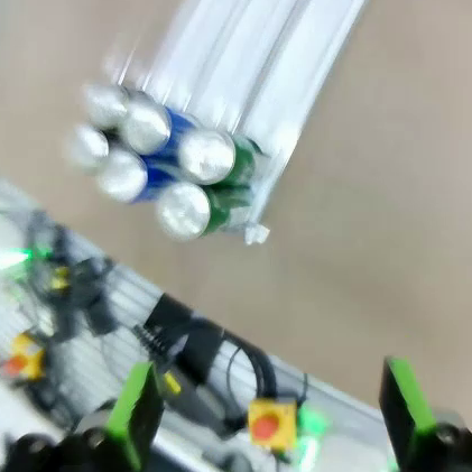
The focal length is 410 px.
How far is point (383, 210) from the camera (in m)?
0.447
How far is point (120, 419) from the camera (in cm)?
9.8
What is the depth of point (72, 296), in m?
0.731
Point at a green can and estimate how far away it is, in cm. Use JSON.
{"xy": [213, 157], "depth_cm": 34.1}
